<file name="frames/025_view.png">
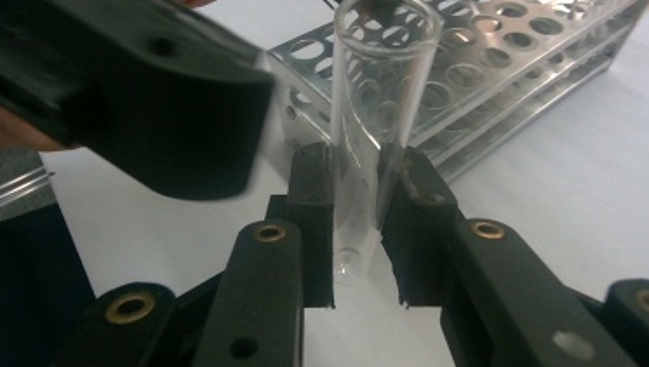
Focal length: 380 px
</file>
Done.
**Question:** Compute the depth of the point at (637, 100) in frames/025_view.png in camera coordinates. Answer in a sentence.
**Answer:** The point at (637, 100) in frames/025_view.png appears at a camera distance of 27.5 centimetres.

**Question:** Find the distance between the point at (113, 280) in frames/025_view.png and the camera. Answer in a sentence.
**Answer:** The camera sees the point at (113, 280) in frames/025_view.png at a depth of 21.1 centimetres.

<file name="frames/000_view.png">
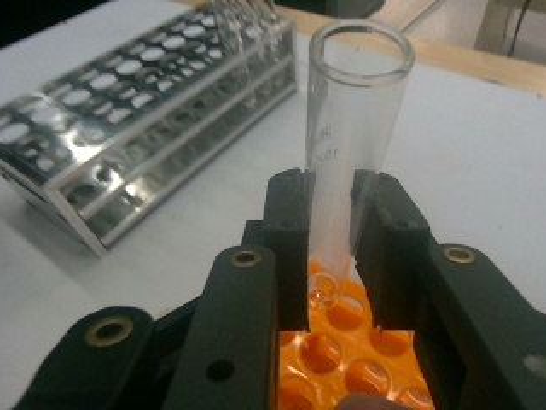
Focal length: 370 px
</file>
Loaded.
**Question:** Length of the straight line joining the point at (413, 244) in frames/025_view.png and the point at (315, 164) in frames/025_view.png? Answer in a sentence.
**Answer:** The direct distance between the point at (413, 244) in frames/025_view.png and the point at (315, 164) in frames/025_view.png works out to 3.0 centimetres.

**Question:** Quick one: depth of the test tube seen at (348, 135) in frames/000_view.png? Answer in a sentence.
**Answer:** The range from the camera to the test tube seen at (348, 135) in frames/000_view.png is 7.0 centimetres.

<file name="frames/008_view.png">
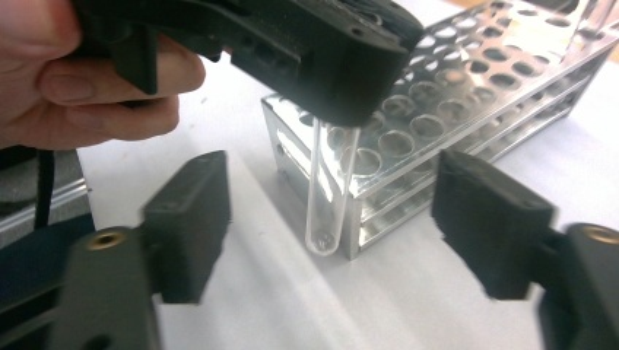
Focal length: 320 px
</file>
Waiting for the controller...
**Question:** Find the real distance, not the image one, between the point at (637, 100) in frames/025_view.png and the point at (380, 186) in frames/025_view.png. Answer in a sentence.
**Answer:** Going straight from the point at (637, 100) in frames/025_view.png to the point at (380, 186) in frames/025_view.png covers 29.6 centimetres.

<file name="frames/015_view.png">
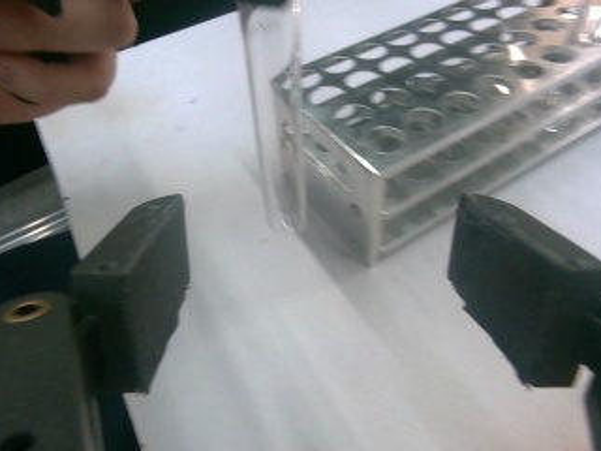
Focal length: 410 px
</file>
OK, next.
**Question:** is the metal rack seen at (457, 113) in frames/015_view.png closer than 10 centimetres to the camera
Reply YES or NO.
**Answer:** NO

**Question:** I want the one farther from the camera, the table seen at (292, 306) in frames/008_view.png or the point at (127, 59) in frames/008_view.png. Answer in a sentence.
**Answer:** Depth comparison of the table seen at (292, 306) in frames/008_view.png and the point at (127, 59) in frames/008_view.png: the farther is the table seen at (292, 306) in frames/008_view.png.

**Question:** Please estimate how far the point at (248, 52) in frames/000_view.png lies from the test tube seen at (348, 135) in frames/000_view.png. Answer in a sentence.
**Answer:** The point at (248, 52) in frames/000_view.png and the test tube seen at (348, 135) in frames/000_view.png sit about 25.7 centimetres from each other.

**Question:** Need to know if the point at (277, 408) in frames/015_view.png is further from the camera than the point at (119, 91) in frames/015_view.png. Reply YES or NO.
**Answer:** NO

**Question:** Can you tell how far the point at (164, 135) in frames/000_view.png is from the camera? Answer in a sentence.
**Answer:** From where the picture was taken, the point at (164, 135) in frames/000_view.png is about 27.7 centimetres away.

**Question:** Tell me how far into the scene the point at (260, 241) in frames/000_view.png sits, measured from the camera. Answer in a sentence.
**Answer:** The point at (260, 241) in frames/000_view.png sits 8.5 centimetres from the camera.

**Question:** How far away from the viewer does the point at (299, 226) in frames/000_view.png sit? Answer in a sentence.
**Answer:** The point at (299, 226) in frames/000_view.png has a depth from the camera of 8.0 centimetres.

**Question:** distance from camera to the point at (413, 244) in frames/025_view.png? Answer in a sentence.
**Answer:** As far as I can tell, the point at (413, 244) in frames/025_view.png is 8.2 centimetres from the camera.

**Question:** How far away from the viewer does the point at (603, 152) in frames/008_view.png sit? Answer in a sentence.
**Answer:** The z-distance from the camera to the point at (603, 152) in frames/008_view.png is 25.1 centimetres.

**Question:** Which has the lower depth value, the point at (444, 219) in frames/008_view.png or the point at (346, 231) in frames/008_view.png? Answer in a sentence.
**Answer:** In the comparison between the point at (444, 219) in frames/008_view.png and the point at (346, 231) in frames/008_view.png, the closer to the camera is the point at (444, 219) in frames/008_view.png.

